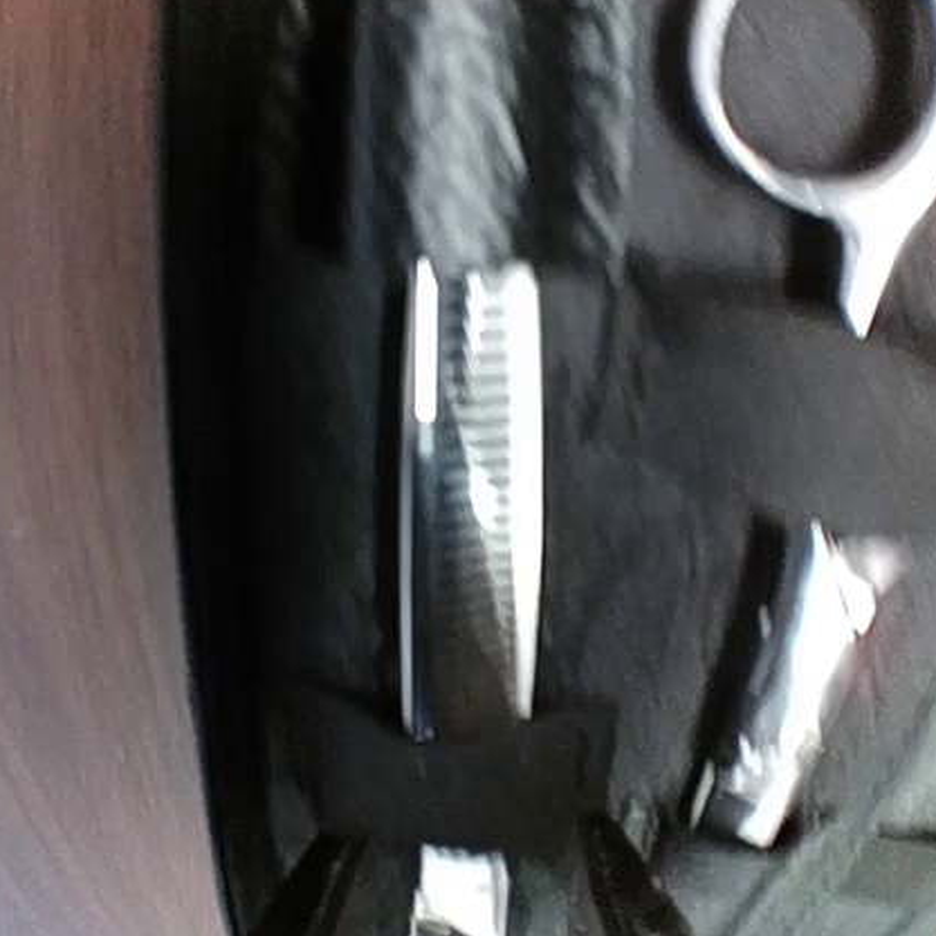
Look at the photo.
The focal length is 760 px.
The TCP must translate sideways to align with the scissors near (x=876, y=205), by 3.2 centimeters right.
